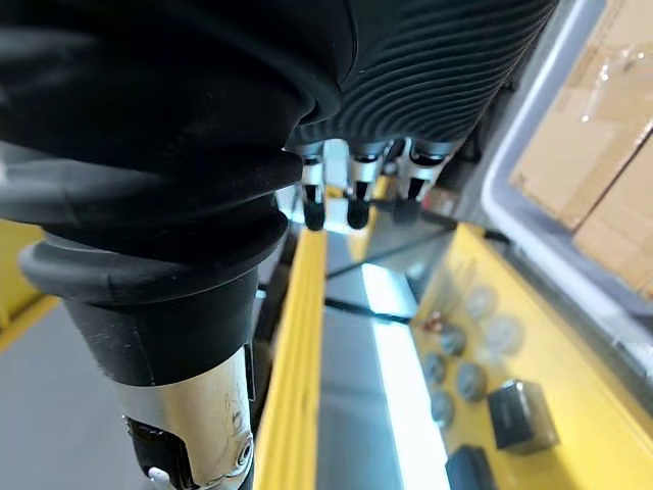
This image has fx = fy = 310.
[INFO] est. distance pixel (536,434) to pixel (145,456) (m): 0.693
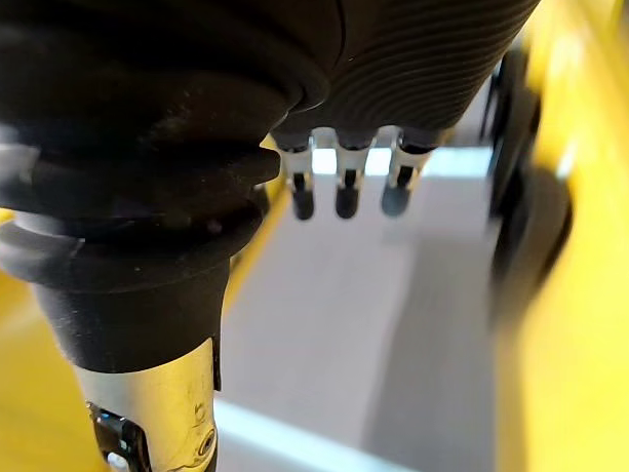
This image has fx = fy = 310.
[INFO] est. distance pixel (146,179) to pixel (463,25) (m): 0.069
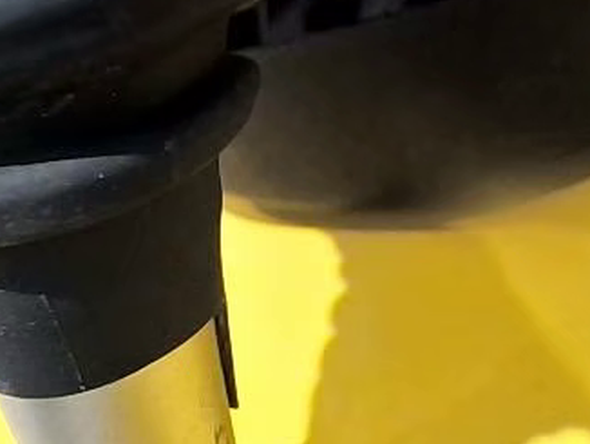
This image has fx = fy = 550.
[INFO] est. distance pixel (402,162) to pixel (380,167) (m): 0.006
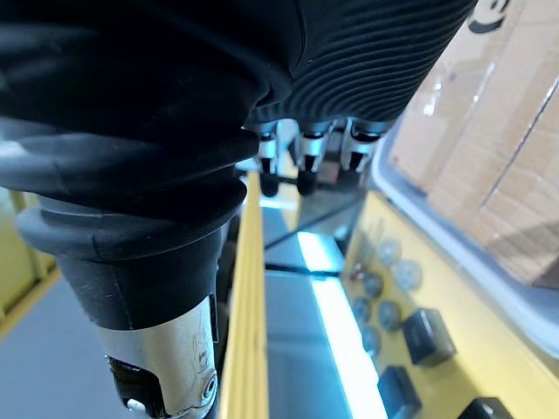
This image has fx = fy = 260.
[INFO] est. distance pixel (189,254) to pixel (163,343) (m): 0.030
